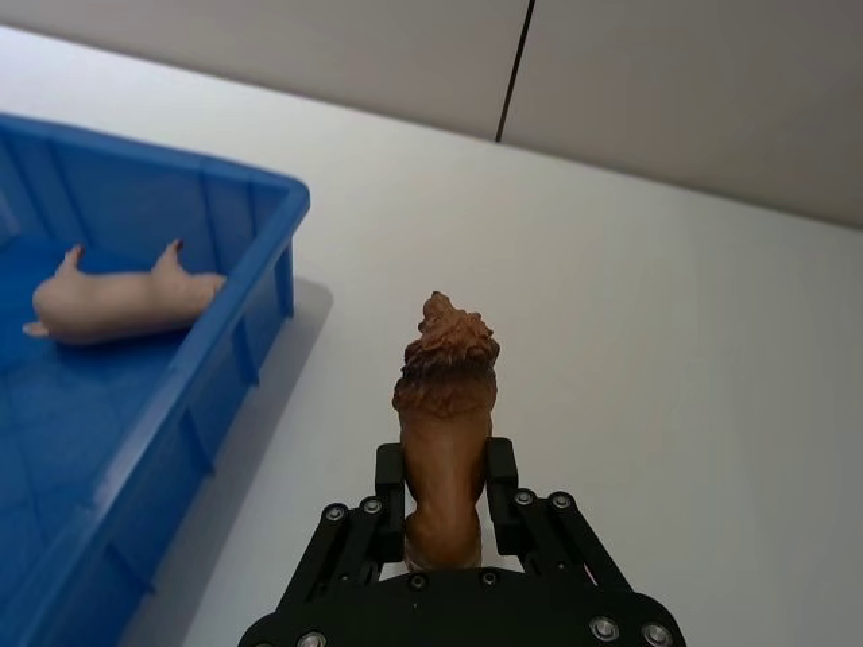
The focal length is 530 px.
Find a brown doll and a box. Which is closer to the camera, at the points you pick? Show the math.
Brown doll: pixel (445, 406), depth ≈ 16.4 cm
Box: pixel (258, 289), depth ≈ 21.1 cm
Compare the depths: 16.4 < 21.1
Closer: brown doll
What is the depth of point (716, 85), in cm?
39.9
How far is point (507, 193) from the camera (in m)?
0.406
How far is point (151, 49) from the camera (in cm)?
47.9
